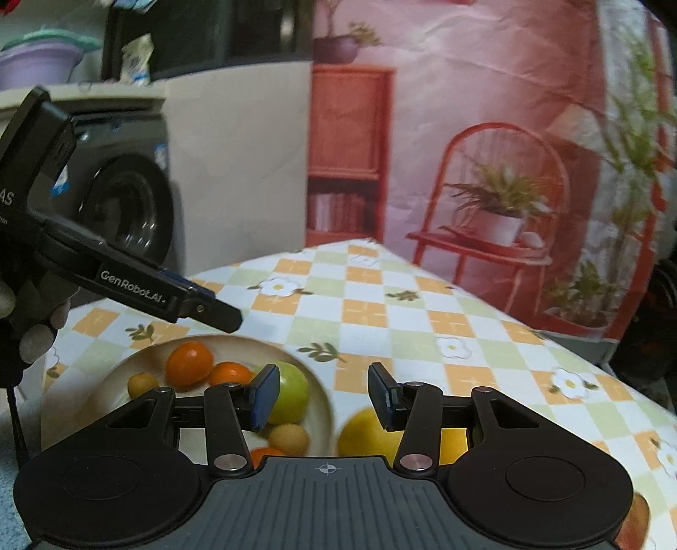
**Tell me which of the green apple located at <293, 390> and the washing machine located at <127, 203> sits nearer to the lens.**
the green apple

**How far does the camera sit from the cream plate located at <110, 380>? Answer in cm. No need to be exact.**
22 cm

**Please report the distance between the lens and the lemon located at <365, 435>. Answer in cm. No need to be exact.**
17 cm

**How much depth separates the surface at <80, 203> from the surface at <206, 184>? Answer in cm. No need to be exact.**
44 cm

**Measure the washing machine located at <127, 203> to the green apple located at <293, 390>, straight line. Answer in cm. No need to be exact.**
115 cm

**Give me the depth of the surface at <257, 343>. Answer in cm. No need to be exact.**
28 cm

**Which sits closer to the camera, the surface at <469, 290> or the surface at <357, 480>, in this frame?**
the surface at <357, 480>

